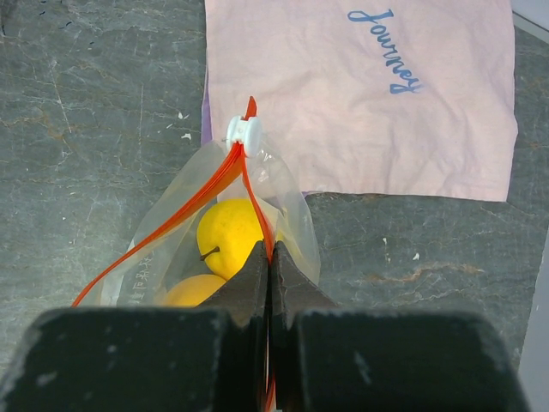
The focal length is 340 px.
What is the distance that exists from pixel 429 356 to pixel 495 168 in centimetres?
50.0

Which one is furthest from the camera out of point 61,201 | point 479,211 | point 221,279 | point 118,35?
point 479,211

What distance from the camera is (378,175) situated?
408 millimetres

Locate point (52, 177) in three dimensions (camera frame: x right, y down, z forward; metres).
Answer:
(-0.231, -0.031, 0.346)

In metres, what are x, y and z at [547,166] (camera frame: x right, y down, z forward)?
(0.393, -0.059, 0.476)

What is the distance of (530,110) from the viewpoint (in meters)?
0.481

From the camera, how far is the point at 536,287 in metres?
0.449

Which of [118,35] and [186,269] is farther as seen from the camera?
[118,35]

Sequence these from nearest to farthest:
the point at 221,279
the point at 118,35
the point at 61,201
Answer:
the point at 221,279 < the point at 61,201 < the point at 118,35

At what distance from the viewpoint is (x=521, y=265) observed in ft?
1.472

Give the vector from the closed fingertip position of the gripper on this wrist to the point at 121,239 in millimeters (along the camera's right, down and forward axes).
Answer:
(-160, 18, 204)

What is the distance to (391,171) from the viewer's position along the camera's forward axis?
1.353ft

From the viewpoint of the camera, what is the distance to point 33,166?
344 millimetres

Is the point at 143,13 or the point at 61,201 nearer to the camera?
the point at 61,201

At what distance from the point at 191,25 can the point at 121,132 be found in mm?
153

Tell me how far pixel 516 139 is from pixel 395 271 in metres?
0.269

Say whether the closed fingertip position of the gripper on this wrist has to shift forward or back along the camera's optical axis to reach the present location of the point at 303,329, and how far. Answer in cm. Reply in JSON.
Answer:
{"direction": "back", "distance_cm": 11.5}

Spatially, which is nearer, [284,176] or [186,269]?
[186,269]

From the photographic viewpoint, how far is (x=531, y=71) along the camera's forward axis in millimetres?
489

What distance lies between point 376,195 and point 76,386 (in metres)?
0.413

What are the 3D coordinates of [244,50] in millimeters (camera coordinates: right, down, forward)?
(-35, -182, 386)

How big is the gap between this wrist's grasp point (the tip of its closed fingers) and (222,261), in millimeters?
166

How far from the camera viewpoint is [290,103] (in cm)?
39.4

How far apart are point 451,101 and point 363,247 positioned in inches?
8.84

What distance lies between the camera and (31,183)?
0.342 m

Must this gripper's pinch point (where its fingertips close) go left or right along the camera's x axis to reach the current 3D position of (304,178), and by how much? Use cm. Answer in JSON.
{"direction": "right", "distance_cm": 3.6}

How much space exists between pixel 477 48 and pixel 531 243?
27.3 cm
